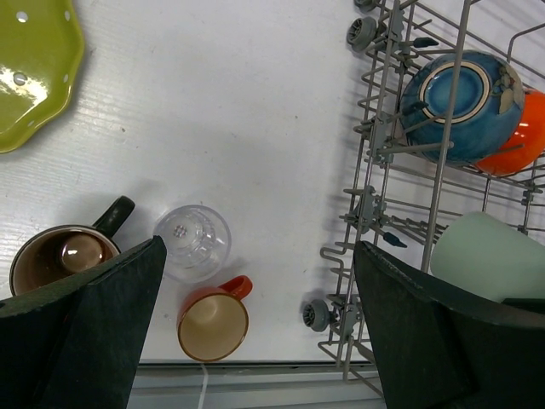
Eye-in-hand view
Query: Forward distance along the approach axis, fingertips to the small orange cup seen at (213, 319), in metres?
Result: approximately 0.047m
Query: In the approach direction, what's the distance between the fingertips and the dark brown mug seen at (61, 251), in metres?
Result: approximately 0.067m
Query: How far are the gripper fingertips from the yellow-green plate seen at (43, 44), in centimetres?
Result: approximately 25.6cm
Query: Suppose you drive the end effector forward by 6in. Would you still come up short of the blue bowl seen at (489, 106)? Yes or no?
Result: yes
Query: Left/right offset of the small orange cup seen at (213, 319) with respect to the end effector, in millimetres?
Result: left: 55mm
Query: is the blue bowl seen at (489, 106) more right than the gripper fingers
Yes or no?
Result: yes
